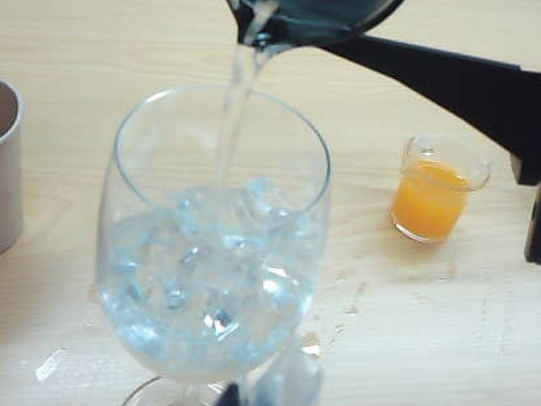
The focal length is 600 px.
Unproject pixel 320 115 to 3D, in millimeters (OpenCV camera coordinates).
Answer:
(45, -79, 533)

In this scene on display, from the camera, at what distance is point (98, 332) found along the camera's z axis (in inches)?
13.91

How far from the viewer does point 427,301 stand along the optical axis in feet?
1.326

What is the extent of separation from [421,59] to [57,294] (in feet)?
0.919

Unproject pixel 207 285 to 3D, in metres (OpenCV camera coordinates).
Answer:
(-0.019, 0.025, 0.186)

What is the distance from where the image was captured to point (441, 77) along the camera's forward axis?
0.160 meters

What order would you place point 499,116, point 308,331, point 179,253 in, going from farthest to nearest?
point 308,331, point 179,253, point 499,116

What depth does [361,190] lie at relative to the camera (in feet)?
1.547

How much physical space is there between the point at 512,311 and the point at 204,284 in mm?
295

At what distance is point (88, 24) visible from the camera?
22.58 inches

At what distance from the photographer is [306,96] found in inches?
21.64

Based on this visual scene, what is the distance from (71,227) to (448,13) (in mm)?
531

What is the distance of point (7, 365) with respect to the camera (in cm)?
33.2

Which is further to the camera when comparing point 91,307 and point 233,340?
point 91,307

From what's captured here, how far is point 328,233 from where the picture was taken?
434mm

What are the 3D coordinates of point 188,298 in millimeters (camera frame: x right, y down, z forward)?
(-25, 29, 185)

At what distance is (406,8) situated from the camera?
0.709 meters

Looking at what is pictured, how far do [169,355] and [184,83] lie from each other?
0.383 metres

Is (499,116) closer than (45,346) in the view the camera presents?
Yes

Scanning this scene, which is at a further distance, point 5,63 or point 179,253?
point 5,63

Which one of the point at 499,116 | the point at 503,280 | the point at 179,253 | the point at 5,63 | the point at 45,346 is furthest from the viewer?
the point at 5,63

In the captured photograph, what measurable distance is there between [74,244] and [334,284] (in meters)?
0.171

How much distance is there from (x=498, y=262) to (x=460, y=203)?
61mm
